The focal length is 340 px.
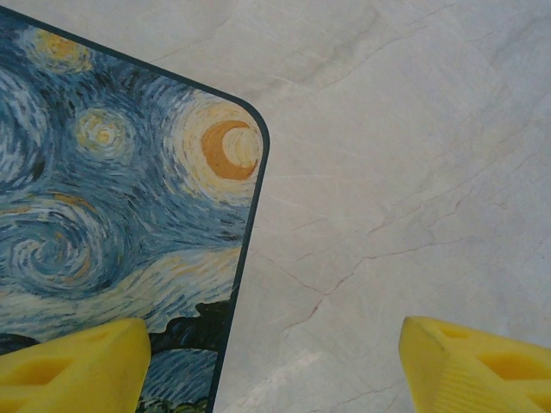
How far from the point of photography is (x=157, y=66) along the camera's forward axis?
0.176 m

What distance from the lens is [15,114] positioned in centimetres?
14.9

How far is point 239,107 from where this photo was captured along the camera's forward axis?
0.191m

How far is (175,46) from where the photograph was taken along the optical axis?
180mm

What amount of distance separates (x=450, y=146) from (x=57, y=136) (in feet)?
0.835

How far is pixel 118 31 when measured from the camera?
17.0cm

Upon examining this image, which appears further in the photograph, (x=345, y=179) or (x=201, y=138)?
(x=345, y=179)

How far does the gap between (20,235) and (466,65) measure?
0.319 m

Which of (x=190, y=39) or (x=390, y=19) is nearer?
(x=190, y=39)

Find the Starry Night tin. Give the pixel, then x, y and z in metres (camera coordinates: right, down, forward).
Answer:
(104, 215), at (-0.079, 0.004, 0.159)

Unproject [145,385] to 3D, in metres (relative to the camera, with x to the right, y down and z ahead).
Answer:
(-0.059, 0.084, 0.159)

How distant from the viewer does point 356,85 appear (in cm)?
22.4

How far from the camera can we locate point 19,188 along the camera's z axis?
147 mm

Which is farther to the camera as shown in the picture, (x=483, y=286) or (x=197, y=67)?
(x=483, y=286)

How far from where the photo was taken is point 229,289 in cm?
17.9

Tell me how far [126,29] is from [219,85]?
0.176 feet

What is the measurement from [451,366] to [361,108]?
0.185m

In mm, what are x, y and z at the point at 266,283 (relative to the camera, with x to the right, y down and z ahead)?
(-2, 42, 187)
